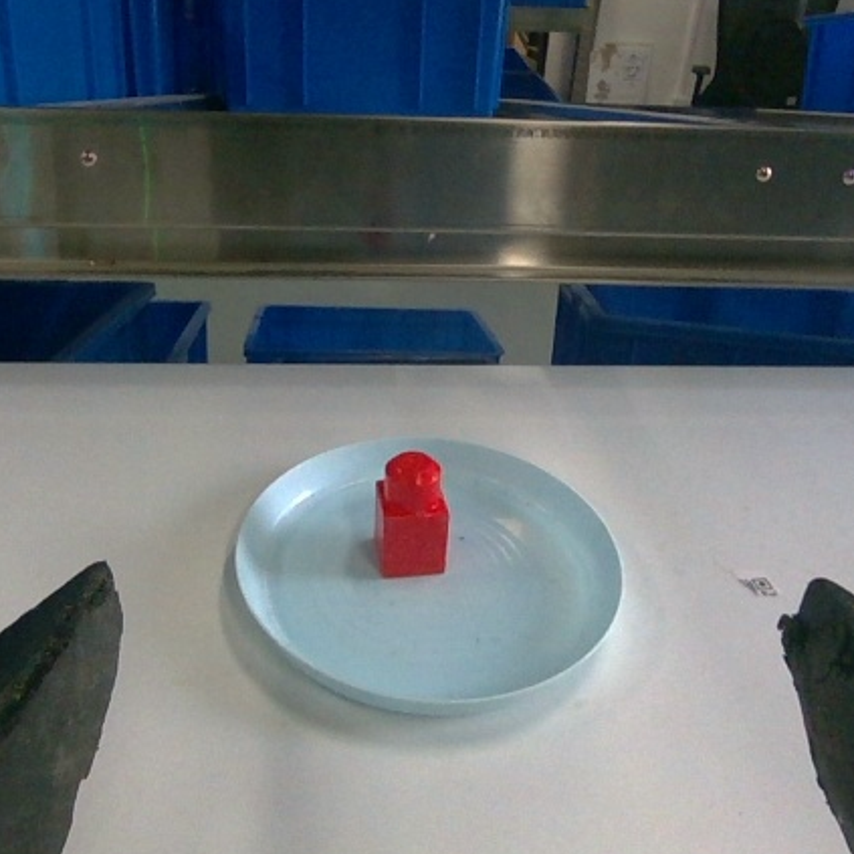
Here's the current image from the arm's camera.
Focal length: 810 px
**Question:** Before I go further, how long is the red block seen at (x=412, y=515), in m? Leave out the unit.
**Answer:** 0.062

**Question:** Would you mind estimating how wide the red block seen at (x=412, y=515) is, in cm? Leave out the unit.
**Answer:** 3.2

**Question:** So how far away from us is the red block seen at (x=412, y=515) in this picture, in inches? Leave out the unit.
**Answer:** 14.7

